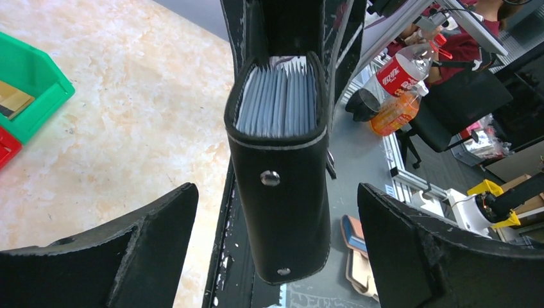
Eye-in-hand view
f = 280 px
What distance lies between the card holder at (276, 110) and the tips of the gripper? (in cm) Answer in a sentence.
The distance from the fingertips to the card holder is 6.6 centimeters.

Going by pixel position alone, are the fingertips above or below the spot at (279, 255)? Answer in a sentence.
In the image, the fingertips are above the spot at (279, 255).

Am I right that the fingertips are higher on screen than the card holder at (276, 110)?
No.

